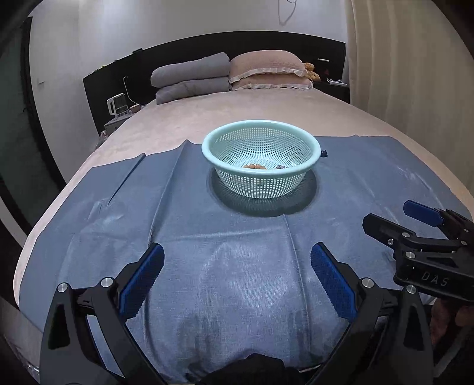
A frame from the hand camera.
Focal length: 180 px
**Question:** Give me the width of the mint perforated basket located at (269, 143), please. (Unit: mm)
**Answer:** 167 millimetres.

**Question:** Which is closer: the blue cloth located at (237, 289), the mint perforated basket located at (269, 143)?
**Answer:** The blue cloth.

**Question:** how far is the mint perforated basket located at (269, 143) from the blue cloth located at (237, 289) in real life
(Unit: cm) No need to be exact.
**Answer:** 31 centimetres.

